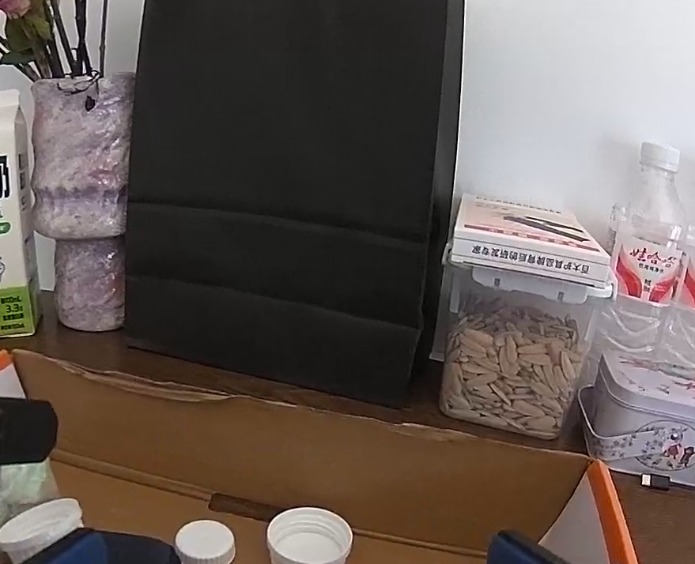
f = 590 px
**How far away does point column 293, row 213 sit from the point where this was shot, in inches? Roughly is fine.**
Close to 17in.

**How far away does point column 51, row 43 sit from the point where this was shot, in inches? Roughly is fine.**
Close to 17in.

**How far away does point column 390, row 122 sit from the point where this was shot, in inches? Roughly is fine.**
Close to 15in.

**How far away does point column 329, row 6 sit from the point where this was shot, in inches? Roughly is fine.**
Close to 15in.

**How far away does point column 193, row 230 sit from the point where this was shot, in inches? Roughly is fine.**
Close to 18in.

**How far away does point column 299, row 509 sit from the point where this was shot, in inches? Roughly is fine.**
Close to 11in.

